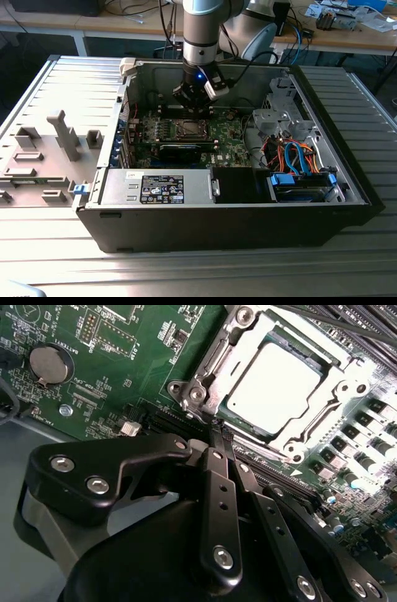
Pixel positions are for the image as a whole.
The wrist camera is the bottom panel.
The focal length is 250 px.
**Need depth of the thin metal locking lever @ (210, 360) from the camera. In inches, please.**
5.2 inches

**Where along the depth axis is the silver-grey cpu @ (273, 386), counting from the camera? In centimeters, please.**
13.6 centimeters

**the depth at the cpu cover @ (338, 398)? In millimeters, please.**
141 millimeters

